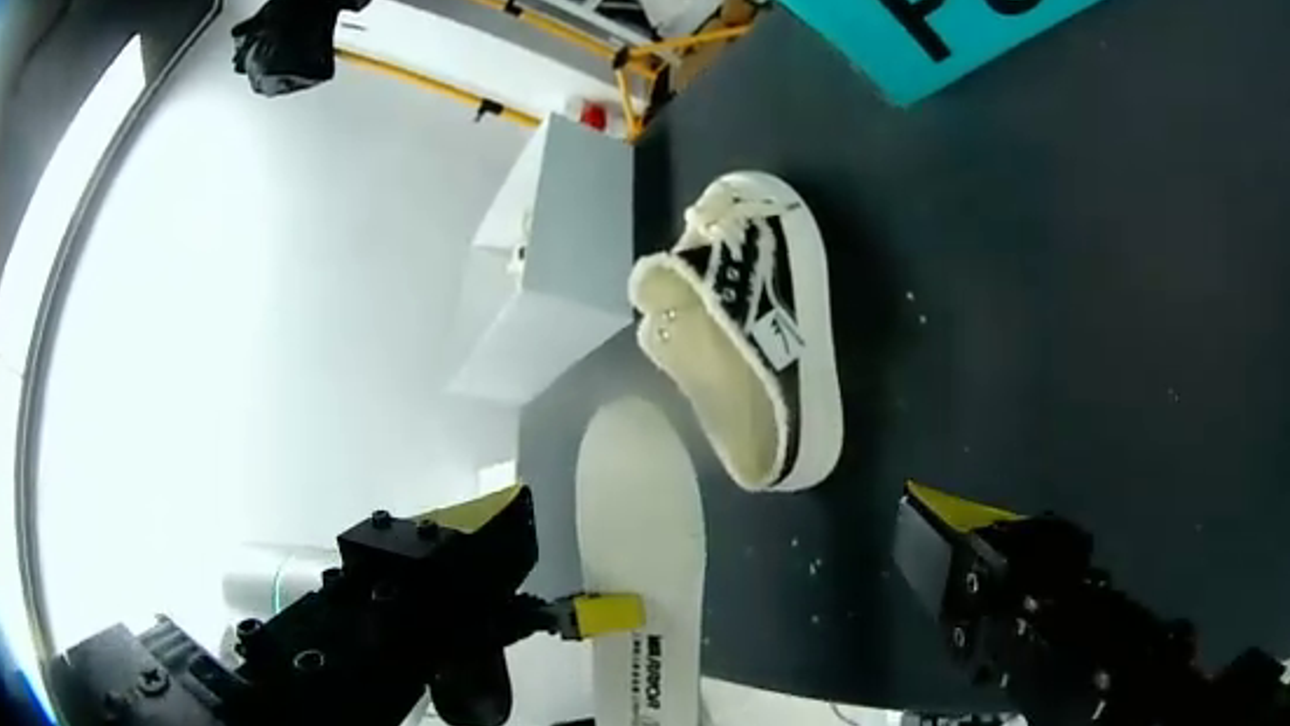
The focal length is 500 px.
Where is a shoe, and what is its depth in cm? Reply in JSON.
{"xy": [733, 305], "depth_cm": 30.1}
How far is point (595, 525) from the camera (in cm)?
28.6
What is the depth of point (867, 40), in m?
0.272
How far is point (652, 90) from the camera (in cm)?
225.5
